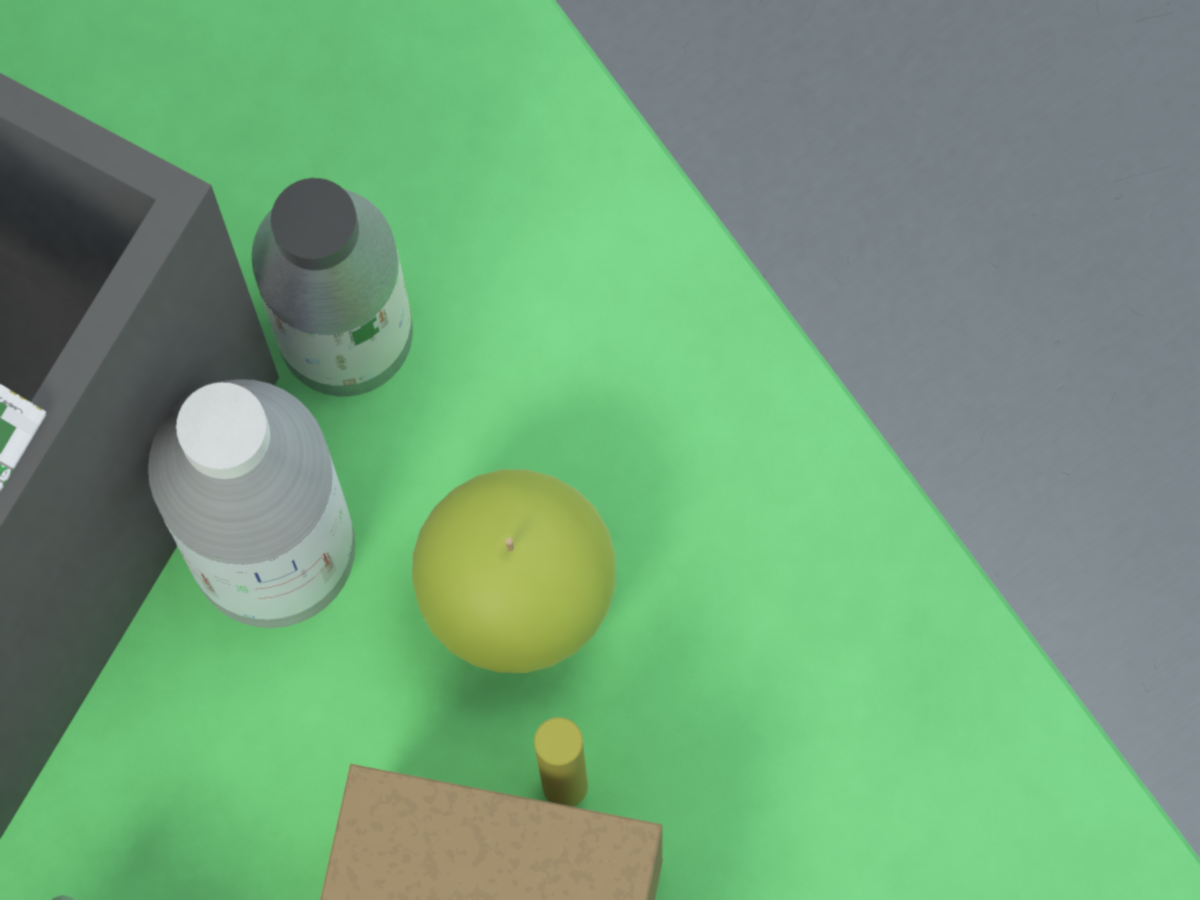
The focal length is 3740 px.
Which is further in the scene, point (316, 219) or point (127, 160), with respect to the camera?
point (316, 219)

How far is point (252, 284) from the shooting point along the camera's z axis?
4.731 ft

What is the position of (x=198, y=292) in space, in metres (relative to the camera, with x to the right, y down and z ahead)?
(-0.136, -0.053, 1.269)

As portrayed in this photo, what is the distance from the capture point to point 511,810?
1304 millimetres

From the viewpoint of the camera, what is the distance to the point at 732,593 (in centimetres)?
140.6

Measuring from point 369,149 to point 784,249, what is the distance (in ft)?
2.805

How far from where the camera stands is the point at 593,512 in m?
1.365

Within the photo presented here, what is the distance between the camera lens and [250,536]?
1.288 m

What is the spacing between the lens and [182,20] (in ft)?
4.828

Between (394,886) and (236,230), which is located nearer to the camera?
(394,886)

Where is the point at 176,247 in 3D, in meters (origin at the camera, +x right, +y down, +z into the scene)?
(-0.138, -0.066, 1.218)

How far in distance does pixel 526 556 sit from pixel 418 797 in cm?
9.7

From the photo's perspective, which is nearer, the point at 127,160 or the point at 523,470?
the point at 127,160

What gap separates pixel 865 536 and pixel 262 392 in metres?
0.251

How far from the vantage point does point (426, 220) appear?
4.750 ft

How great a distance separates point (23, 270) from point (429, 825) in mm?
287

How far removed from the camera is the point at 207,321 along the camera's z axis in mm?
1297

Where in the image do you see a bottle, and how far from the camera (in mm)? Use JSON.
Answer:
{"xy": [333, 288], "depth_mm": 1328}
